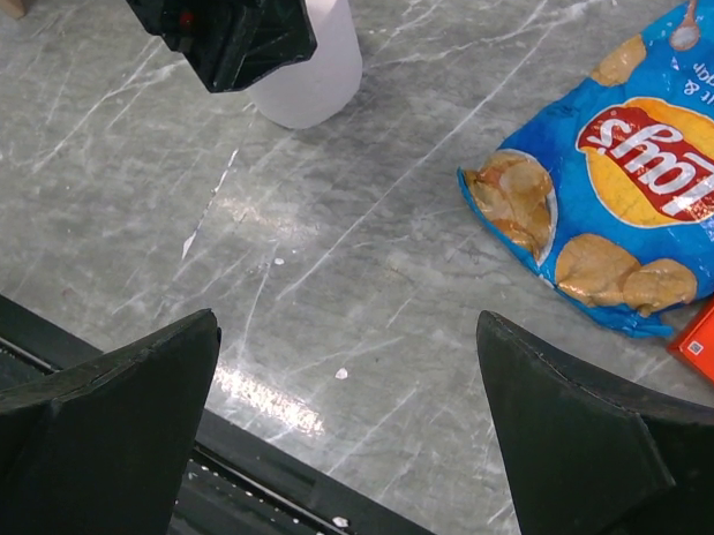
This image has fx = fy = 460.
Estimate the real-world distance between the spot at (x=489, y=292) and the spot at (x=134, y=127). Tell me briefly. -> About 36.7 centimetres, straight-line.
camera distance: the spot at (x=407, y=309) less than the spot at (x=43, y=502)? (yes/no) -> No.
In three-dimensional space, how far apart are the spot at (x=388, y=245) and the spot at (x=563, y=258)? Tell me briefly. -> Best guess: 13.2 centimetres.
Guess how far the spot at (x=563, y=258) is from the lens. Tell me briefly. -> Close to 32.3 centimetres.
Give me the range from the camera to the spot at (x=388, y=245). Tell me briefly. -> Maybe 36.8 centimetres.
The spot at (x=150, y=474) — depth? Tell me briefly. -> 10.3 centimetres.
